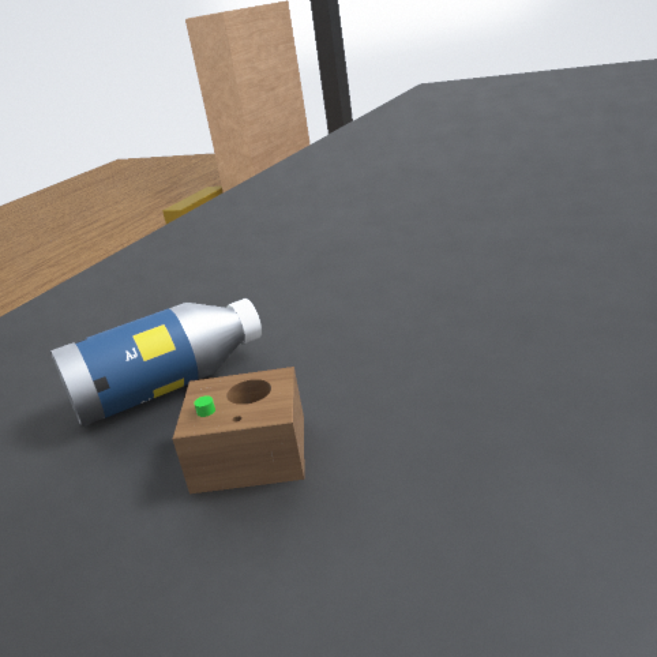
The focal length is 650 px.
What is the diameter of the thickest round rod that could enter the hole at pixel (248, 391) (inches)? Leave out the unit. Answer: 1
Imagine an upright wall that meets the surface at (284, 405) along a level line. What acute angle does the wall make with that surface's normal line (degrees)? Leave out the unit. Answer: 0
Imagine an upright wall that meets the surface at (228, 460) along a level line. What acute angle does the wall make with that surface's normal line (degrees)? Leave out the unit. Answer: 90
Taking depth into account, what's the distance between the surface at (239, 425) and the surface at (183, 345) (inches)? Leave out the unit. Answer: 4
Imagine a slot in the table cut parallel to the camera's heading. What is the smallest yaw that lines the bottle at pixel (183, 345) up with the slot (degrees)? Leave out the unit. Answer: 62
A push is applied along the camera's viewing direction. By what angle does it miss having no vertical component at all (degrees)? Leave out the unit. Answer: 26
